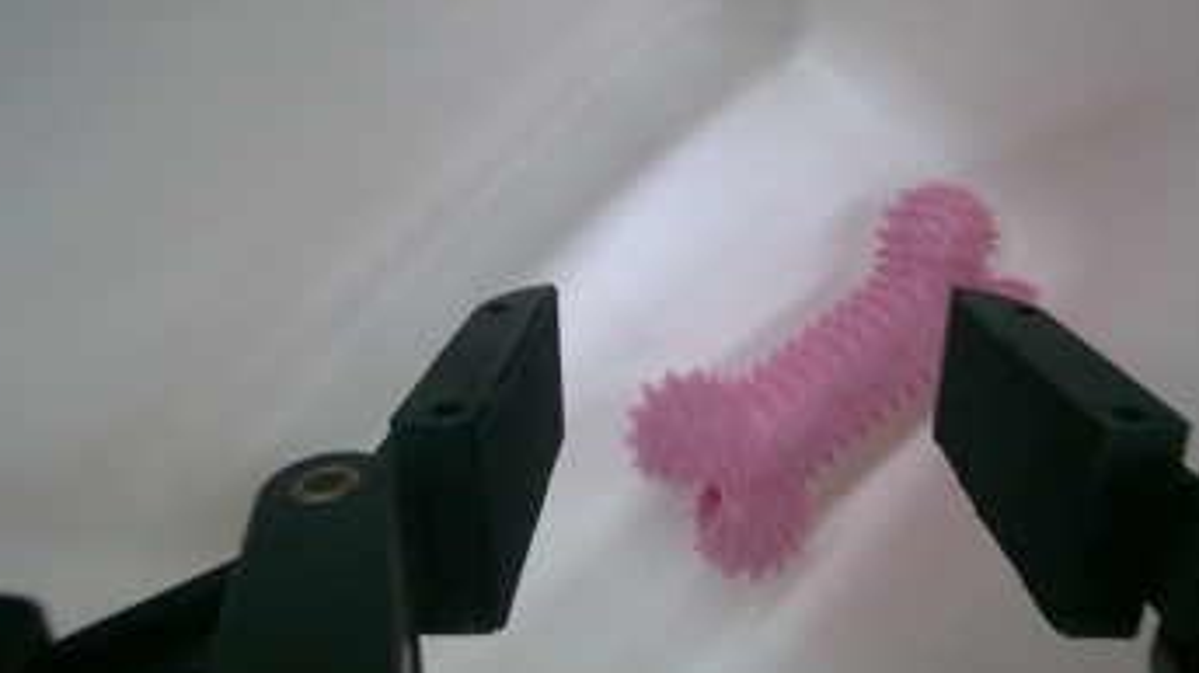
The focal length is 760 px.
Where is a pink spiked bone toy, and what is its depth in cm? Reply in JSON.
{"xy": [737, 437], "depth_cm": 19.8}
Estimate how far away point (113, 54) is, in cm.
13.2
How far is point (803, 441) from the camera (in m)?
0.201
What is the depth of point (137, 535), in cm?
18.2
